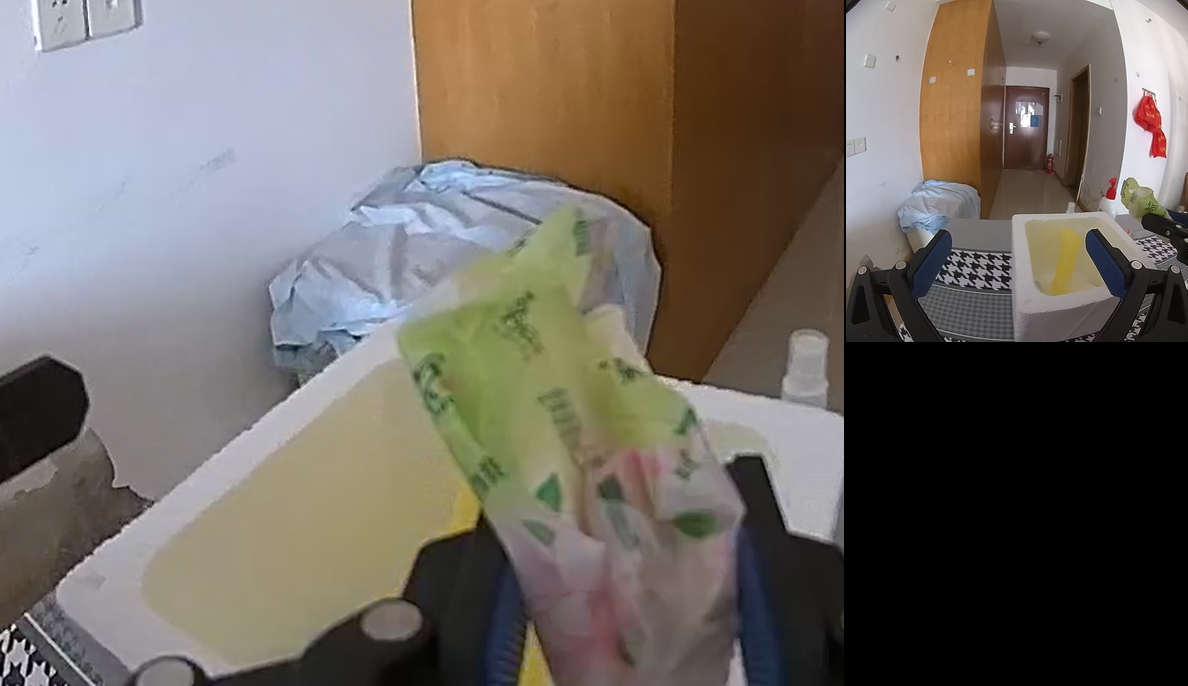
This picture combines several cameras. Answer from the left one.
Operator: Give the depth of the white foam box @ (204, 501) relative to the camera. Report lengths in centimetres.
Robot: 22.3cm
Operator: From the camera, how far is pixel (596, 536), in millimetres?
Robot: 96mm
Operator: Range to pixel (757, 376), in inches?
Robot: 70.1in
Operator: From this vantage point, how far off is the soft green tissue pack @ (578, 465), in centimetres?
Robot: 10.2cm
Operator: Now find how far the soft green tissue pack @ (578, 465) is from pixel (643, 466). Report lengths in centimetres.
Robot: 1.0cm
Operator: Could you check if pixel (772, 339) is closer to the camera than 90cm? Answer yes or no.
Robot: No
